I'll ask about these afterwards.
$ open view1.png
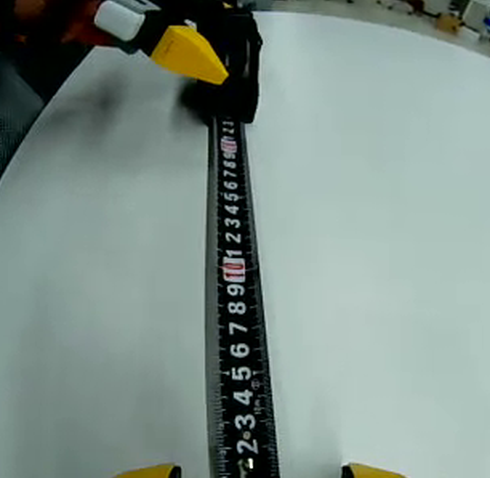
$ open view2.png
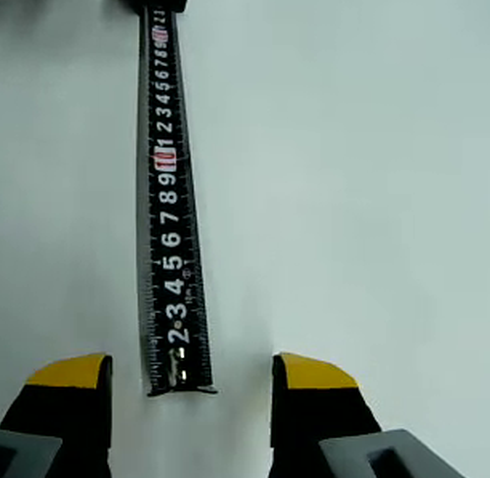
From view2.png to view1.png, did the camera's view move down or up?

up

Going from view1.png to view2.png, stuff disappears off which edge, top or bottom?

top

